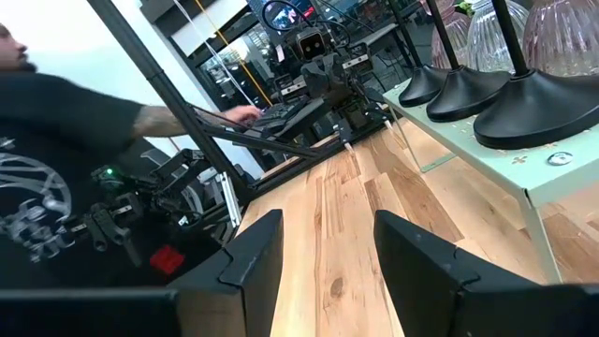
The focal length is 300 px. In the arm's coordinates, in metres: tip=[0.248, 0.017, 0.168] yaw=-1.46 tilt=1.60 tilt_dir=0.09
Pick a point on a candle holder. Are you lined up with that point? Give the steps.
Candle holder: pixel (544, 109)
Spot straight below the gripper: below the picture
Error right in the picture ≈ 0.116 m
Error up in the picture ≈ 0.065 m
Picture right, in the arm's axes = (cos(yaw), sin(yaw)) = (cos(-1.46), sin(-1.46)) = (0.111, -0.994)
Picture up, in the arm's axes = (-sin(yaw), cos(yaw)) = (0.994, 0.111)
Move = error right · picture right + error up · picture up = 0.116 · (0.111, -0.994) + 0.065 · (0.994, 0.111) = (0.077, -0.108) m
Target = tip + move = (0.248, 0.017) + (0.077, -0.108) = (0.325, -0.091) m
Distance to move = √(0.077² + (-0.108)²) = 0.133 m
Lined up (within 0.02 m)? 0.133 ≥ 0.02, so no
